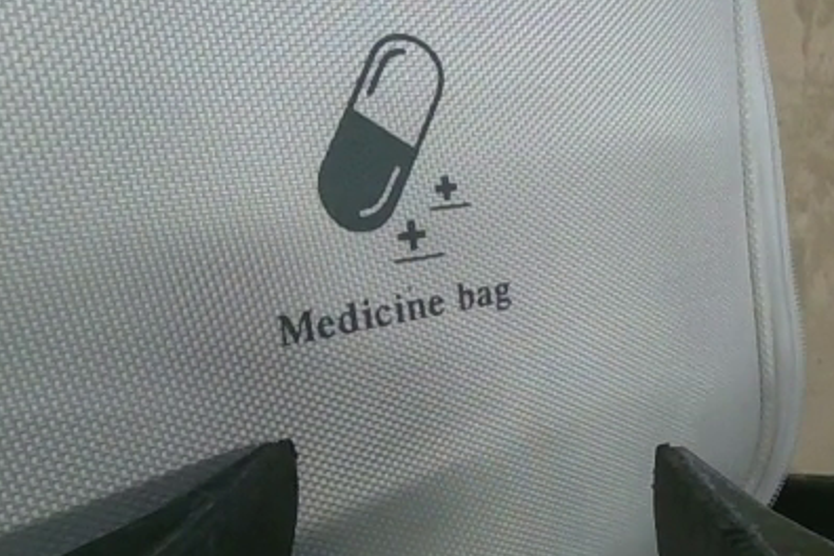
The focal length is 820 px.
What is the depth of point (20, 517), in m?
0.12
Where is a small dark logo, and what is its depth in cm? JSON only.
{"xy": [392, 104], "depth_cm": 15.8}
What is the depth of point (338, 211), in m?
0.15
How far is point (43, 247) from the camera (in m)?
0.12
